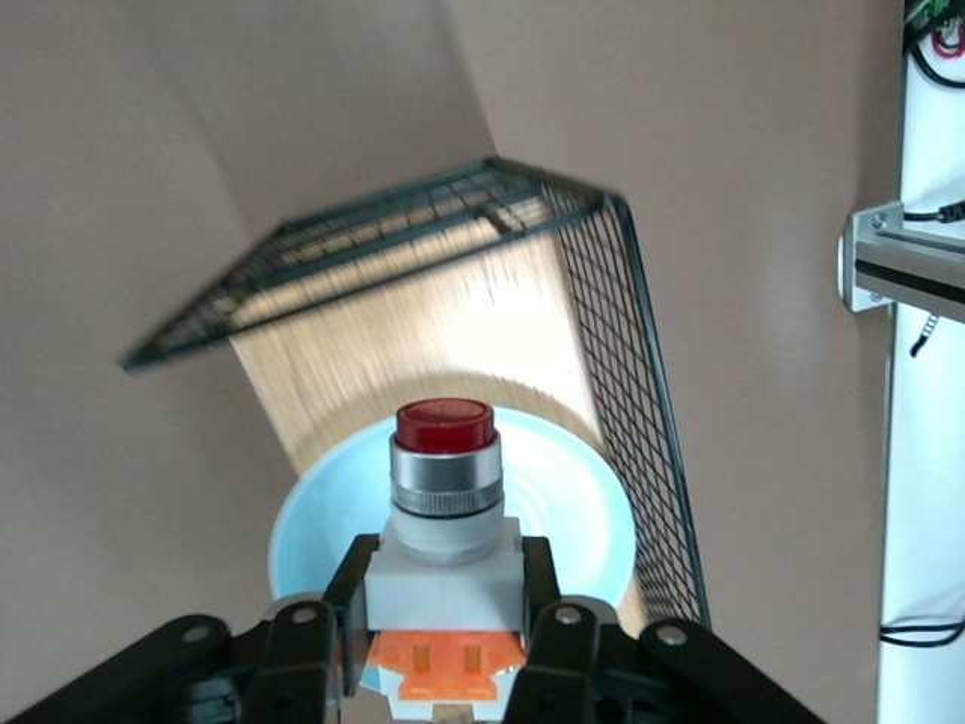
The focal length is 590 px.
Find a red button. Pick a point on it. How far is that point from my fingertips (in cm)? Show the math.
Where the fingertips would meet: pixel (450, 589), depth: about 16.4 cm
Red button: pixel (441, 426), depth: about 13.0 cm
Ahead = object depth - fingertip depth = 13.0 - 16.4 = -3.4 cm
Right of the fingertips: about 0.0 cm
Down from the fingertips: about -4.9 cm
Straight-line distance = sqrt(ahead^2 + right^2 + down^2) = sqrt((-3.4)^2 + 0.0^2 + (-4.9)^2) = 6.0 cm
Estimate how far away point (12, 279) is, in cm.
38.8
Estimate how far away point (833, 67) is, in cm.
40.0
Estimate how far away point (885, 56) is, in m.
0.402
